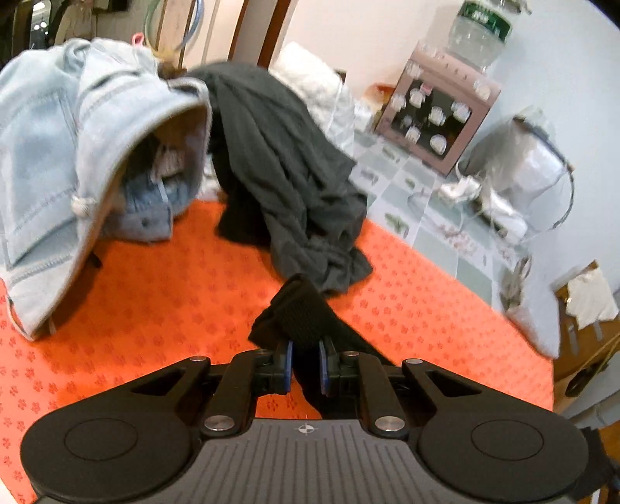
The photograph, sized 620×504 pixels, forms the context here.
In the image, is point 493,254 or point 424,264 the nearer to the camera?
point 424,264

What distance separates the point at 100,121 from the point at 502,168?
2.867ft

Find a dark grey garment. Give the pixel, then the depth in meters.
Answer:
[286, 174], 0.355 meters

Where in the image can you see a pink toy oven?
(435,116)

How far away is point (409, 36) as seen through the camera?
0.732 m

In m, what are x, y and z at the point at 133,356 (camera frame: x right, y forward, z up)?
(-0.163, 0.231, -0.082)

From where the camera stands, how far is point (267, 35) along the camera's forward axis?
265.6 centimetres

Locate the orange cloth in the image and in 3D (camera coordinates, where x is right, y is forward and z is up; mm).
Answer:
(154, 309), at (-155, 268, -41)

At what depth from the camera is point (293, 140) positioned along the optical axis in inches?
14.47

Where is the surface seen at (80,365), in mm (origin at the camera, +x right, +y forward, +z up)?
(-213, 202, -90)

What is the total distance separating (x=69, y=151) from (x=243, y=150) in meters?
0.212

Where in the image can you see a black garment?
(300, 316)

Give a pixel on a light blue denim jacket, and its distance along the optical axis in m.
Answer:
(77, 163), 0.180 m

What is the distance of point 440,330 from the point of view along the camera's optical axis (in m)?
0.376

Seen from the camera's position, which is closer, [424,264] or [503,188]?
[424,264]

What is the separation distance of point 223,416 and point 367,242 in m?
0.408

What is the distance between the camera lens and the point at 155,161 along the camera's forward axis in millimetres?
289

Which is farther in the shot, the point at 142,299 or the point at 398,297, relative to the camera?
the point at 398,297

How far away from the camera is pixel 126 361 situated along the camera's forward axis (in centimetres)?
22.5

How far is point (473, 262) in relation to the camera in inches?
20.93

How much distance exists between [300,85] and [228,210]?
0.946ft

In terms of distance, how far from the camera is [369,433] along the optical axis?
58 millimetres
